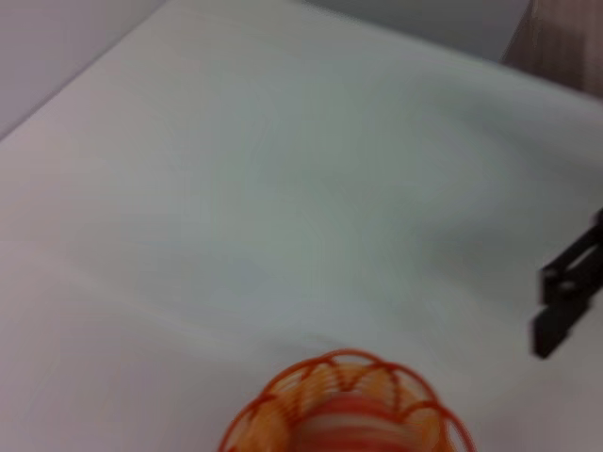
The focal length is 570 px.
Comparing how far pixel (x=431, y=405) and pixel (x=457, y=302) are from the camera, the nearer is pixel (x=431, y=405).
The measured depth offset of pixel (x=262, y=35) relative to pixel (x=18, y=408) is 25.8 cm.
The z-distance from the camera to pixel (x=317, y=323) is 35.2 cm.
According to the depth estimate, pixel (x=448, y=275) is 39.2 cm from the camera.
